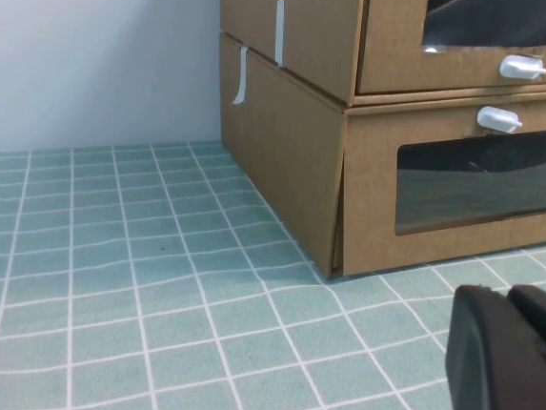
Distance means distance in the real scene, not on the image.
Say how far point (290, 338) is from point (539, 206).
Around 262 mm

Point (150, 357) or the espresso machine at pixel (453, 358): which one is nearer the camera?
Not in this picture

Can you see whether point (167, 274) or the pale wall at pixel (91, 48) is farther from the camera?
The pale wall at pixel (91, 48)

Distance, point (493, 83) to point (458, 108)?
Around 31 mm

